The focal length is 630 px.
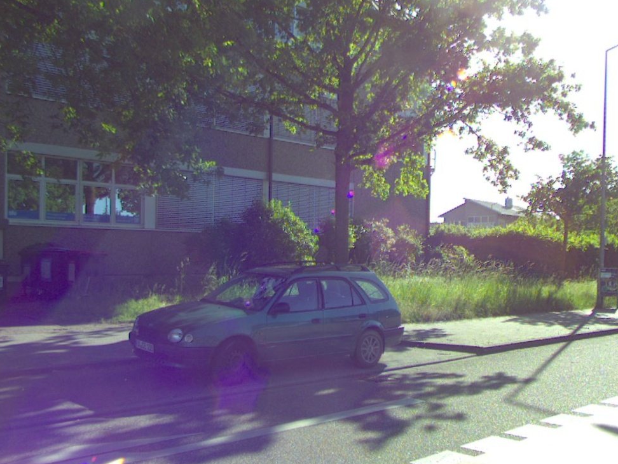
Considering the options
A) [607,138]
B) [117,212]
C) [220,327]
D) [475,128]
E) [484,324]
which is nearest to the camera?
[220,327]

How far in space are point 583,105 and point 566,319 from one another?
5556mm

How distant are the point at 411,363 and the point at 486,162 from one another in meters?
11.2

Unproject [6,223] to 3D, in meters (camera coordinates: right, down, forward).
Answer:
(-9.02, -0.23, 18.37)

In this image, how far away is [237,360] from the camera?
7.68 metres

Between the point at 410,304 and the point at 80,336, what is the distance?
809 cm

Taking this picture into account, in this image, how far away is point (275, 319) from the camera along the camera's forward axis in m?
8.05

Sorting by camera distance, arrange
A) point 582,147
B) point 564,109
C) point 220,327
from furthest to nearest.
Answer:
1. point 582,147
2. point 564,109
3. point 220,327

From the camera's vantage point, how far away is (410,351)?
10.7m

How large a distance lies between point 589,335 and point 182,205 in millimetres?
14103

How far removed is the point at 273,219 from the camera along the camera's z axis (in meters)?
18.1

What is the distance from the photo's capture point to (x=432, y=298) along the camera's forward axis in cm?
1616

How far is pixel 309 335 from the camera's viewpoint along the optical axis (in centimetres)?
843

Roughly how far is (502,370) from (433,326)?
4.11 metres

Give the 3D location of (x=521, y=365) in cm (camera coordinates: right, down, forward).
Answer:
(322, 195, 973)

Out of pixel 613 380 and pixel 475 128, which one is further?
pixel 475 128

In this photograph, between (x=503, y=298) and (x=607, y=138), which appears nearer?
(x=503, y=298)

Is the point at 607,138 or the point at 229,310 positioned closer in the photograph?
the point at 229,310

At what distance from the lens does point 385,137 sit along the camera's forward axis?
1731 centimetres

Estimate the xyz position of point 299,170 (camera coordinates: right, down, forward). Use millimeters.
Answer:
(-403, -2477, 26541)

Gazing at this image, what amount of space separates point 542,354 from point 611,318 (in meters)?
6.75

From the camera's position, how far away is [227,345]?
756 cm

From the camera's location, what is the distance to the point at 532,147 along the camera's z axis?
16770mm
